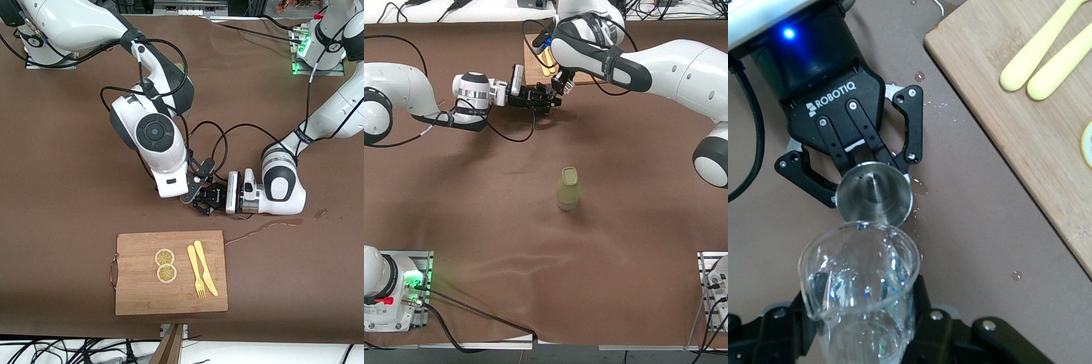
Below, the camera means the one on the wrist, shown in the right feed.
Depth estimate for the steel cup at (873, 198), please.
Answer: 179 mm.
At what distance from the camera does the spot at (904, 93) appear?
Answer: 203 mm.
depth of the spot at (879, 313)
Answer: 130 mm.
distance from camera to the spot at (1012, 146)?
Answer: 279 mm.
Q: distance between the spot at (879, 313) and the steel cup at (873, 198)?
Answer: 70 mm.
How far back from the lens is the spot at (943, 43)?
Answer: 272 mm.
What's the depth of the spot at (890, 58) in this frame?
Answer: 292 mm.
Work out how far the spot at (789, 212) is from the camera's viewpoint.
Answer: 317 mm.
